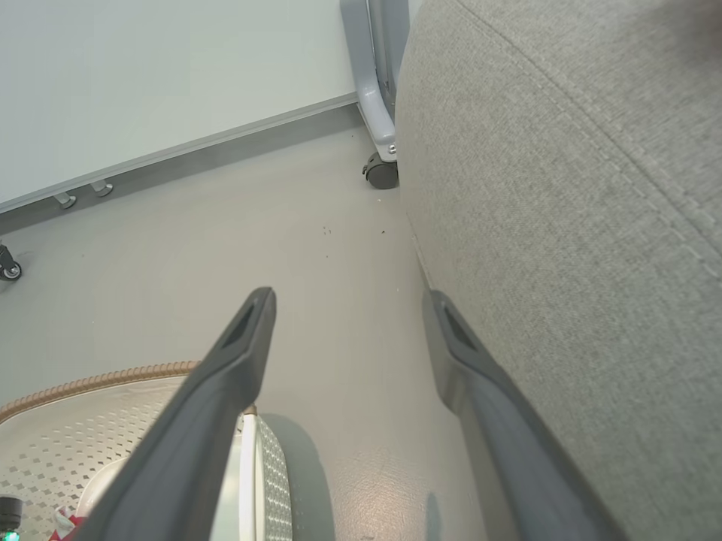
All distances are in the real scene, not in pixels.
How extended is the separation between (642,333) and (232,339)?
0.122m

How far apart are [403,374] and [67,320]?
55.0 centimetres

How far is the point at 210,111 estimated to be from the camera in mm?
645

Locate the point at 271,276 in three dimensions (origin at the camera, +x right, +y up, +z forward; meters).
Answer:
(-0.135, -0.009, 0.552)

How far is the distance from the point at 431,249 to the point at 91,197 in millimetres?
815

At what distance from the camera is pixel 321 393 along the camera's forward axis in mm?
435

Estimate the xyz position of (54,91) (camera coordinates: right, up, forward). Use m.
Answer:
(-0.502, 0.295, 0.553)

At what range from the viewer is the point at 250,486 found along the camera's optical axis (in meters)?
0.229

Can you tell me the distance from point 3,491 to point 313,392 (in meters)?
0.315

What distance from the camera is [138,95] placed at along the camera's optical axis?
1.942 ft

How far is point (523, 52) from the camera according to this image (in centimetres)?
18.2

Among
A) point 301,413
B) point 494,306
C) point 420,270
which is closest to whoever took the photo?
point 494,306

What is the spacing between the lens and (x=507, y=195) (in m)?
0.177

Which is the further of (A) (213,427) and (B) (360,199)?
(B) (360,199)

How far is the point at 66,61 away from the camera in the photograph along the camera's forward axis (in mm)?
527

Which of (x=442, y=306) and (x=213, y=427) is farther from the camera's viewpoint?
(x=442, y=306)

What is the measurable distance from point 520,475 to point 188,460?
0.055 meters

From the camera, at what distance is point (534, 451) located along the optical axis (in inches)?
2.59

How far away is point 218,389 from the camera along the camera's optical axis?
0.237ft

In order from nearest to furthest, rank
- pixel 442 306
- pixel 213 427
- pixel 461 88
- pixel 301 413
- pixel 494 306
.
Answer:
pixel 213 427, pixel 442 306, pixel 494 306, pixel 461 88, pixel 301 413

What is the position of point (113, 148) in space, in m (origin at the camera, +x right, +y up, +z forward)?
(-0.463, 0.229, 0.649)

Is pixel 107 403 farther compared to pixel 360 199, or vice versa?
pixel 360 199

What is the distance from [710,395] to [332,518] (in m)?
0.355
